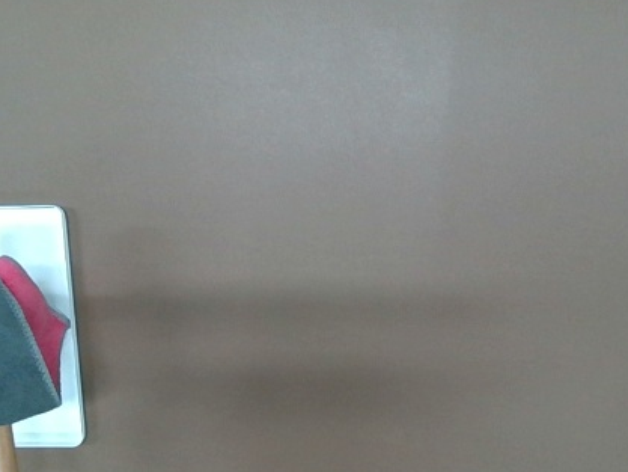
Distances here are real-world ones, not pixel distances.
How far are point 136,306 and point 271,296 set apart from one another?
13.0cm

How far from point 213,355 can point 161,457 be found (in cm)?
12.1

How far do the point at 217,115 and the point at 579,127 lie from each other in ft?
1.065

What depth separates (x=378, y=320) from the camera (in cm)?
55.0

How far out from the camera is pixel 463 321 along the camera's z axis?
54.8 centimetres

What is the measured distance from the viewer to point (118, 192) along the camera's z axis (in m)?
0.543

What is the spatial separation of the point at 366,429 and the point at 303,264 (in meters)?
0.174

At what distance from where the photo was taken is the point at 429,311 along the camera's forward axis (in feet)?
1.797

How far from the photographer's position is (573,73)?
52.4 centimetres

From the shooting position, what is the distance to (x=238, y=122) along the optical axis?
53.4 centimetres

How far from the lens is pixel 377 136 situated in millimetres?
533

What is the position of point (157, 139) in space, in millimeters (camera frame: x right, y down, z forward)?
(-142, -87, 538)

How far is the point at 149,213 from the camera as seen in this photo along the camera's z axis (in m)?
0.545

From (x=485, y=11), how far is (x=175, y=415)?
47.1cm

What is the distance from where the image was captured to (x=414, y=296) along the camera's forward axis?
0.547 metres

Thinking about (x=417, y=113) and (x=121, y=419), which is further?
(x=121, y=419)

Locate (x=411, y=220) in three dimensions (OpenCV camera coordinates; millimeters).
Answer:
(90, -13, 540)

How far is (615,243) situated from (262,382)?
14.01 inches

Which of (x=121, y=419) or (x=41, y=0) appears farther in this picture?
(x=121, y=419)

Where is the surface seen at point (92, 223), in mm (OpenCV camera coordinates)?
(-207, -11, 547)
